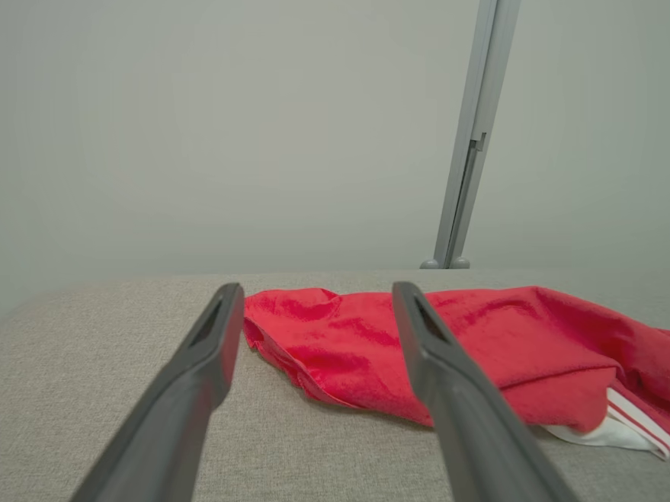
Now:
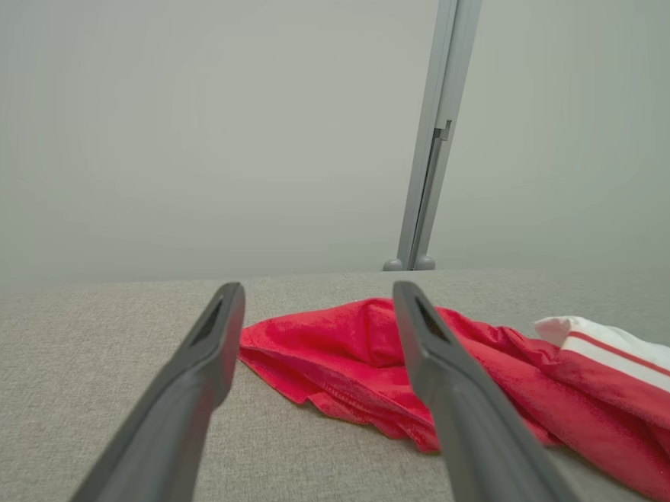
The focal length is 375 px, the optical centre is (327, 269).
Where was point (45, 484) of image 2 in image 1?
hidden
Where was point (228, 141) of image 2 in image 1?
[285, 153]
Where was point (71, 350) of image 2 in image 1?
[180, 321]
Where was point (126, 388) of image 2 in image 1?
hidden
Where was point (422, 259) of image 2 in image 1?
[457, 259]
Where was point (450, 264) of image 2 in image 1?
[484, 264]
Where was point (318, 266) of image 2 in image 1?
[360, 264]
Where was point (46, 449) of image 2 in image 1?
hidden
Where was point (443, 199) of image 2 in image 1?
[478, 204]
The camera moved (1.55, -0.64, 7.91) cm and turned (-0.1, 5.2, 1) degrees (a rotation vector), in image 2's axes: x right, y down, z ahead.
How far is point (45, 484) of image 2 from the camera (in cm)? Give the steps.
Same point in image 1: hidden, so can't triangulate
Depth by eye ≈ 18.6 cm
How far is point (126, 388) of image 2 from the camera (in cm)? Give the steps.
Same point in image 1: hidden, so can't triangulate
Depth by eye ≈ 24.6 cm
